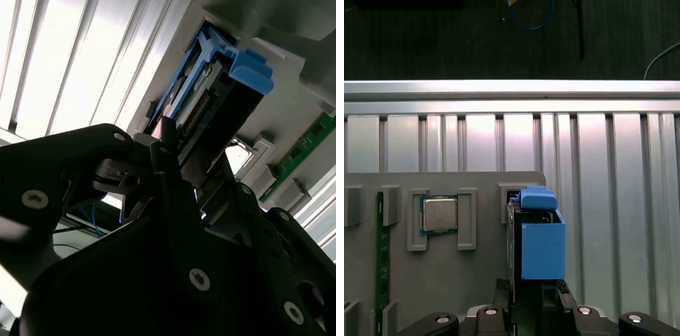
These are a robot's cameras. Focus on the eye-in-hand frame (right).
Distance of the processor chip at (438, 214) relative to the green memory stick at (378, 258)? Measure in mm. 65 mm
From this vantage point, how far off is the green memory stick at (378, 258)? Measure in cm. 24.6 cm
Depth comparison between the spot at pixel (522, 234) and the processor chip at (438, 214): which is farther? The processor chip at (438, 214)
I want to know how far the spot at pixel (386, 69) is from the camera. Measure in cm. 110.2 cm
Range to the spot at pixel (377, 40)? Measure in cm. 110.8 cm
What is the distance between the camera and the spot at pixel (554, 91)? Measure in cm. 29.8 cm
